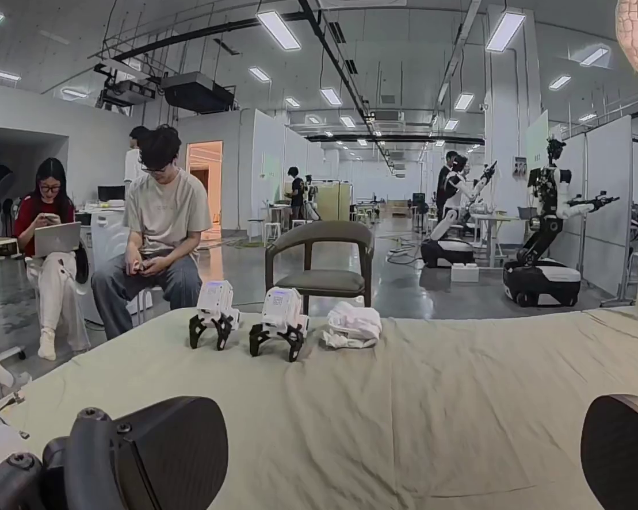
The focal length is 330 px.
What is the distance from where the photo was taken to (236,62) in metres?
6.849

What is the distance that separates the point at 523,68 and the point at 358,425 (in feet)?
22.684

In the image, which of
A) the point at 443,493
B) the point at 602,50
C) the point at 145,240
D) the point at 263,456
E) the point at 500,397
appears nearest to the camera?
the point at 443,493

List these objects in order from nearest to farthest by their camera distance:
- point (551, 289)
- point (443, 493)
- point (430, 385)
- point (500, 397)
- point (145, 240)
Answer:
point (443, 493)
point (500, 397)
point (430, 385)
point (145, 240)
point (551, 289)

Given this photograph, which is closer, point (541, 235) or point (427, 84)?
point (541, 235)

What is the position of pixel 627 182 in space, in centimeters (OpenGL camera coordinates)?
(259.7, 62.1, -186.0)

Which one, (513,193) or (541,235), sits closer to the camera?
(541,235)

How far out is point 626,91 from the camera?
468.7cm

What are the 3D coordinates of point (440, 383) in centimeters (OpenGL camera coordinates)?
(26.8, -30.6, -68.6)

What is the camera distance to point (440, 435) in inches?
20.09

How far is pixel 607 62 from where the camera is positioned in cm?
440.2

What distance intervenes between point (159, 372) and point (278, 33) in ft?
15.989

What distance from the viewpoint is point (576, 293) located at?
220.4 centimetres

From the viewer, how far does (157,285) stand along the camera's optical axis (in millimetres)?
1686

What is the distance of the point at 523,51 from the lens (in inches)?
184.53

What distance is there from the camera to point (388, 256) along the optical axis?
16.396 feet

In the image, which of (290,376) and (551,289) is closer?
(290,376)

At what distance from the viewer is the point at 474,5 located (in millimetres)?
3674

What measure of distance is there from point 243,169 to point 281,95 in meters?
2.149

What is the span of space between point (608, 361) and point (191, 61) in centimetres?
839.0

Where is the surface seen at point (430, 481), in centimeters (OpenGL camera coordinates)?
(14.7, -35.4, -40.6)

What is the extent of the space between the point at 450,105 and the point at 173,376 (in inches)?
306.18

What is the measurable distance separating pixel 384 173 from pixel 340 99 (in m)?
2.173
